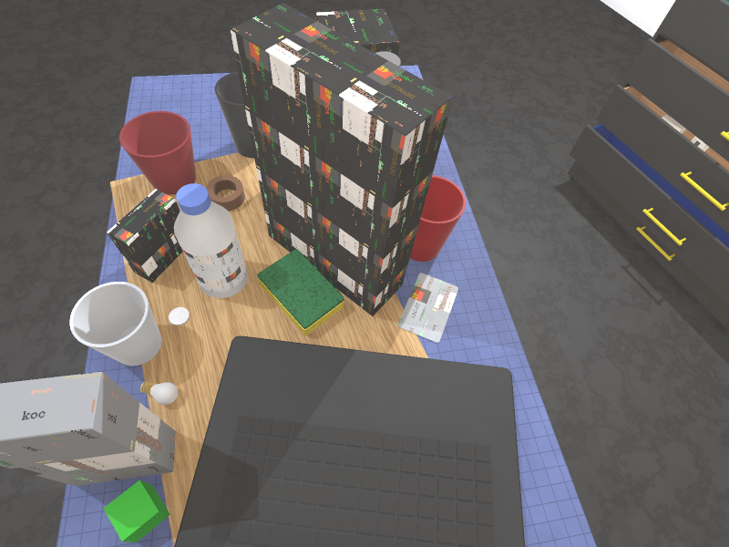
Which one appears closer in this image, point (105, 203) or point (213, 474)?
point (213, 474)

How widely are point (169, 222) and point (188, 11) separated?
2359 millimetres

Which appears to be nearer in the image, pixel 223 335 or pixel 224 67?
pixel 223 335

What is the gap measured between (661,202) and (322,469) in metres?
1.507

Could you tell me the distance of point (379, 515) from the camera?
42.9 centimetres

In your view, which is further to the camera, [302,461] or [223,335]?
[223,335]

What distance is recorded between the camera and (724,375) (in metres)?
1.467

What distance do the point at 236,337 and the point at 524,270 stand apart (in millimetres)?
1336

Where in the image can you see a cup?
(116, 321)

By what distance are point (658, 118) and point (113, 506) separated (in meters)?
1.684

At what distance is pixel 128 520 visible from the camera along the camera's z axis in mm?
395

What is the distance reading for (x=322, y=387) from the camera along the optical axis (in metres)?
0.492

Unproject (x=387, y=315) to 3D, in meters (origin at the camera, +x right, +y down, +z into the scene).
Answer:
(0.029, 0.052, 0.557)

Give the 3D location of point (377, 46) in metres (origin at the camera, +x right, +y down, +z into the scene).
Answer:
(0.015, -0.249, 0.496)

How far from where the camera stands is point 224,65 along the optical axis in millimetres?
2147

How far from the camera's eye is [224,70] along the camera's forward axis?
2125mm

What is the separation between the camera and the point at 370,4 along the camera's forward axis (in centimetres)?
252.4

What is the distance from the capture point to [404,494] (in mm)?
441

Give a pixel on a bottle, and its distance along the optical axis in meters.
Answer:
(210,242), 0.464 meters

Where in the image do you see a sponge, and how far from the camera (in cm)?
(301,291), 53.8 cm
